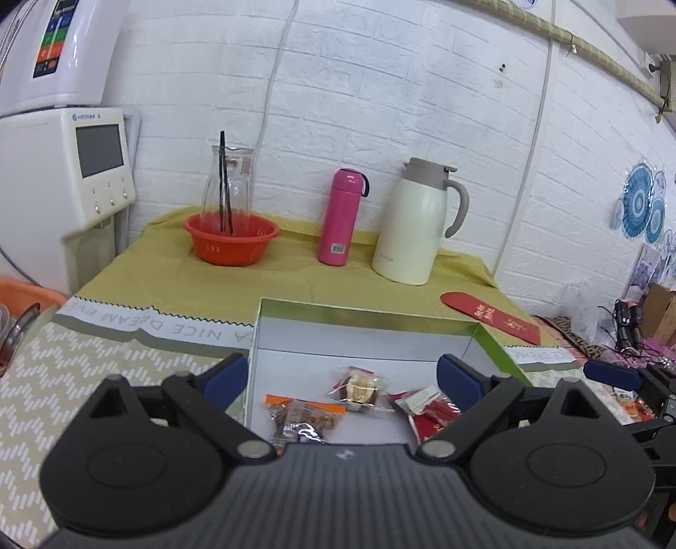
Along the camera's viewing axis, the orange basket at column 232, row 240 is 0.49 m out.
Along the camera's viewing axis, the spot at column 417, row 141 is 0.65 m out.
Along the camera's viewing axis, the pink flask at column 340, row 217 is 0.63 m out.
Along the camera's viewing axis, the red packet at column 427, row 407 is 0.29 m out.
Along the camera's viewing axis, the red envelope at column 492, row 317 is 0.59 m out.
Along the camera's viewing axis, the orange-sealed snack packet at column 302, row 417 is 0.23 m out.
